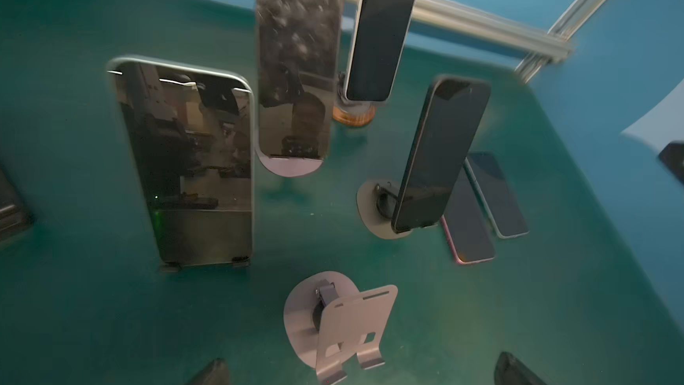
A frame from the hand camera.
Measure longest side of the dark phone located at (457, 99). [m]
0.140 metres, roughly.

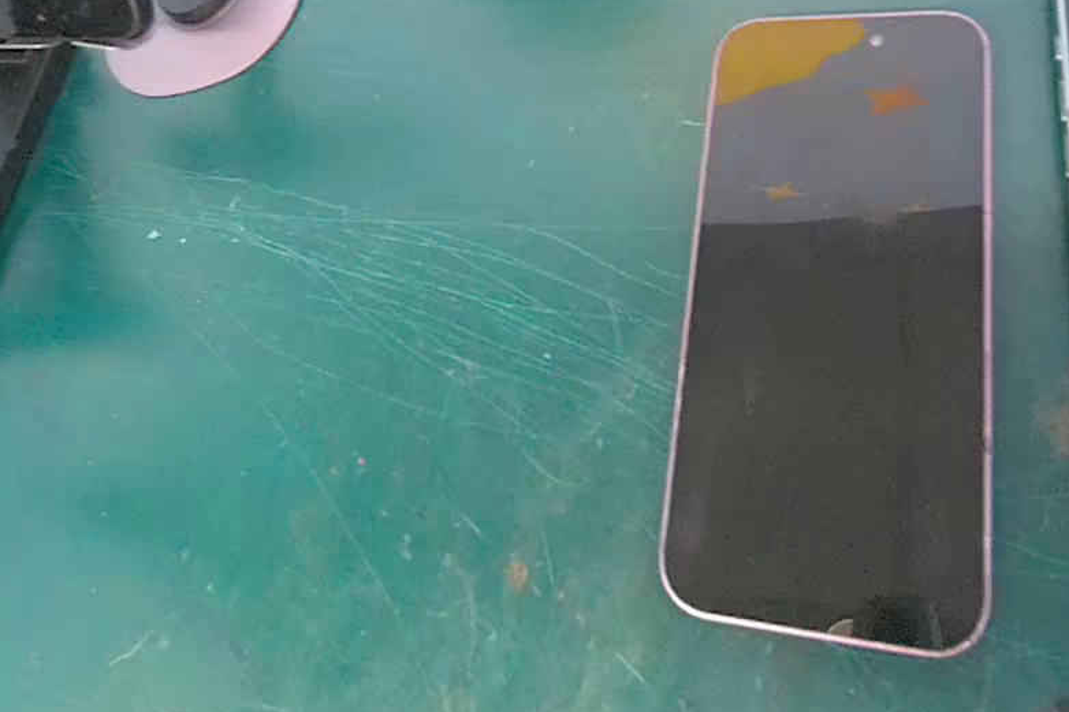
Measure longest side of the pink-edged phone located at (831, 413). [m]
0.149 metres, roughly.

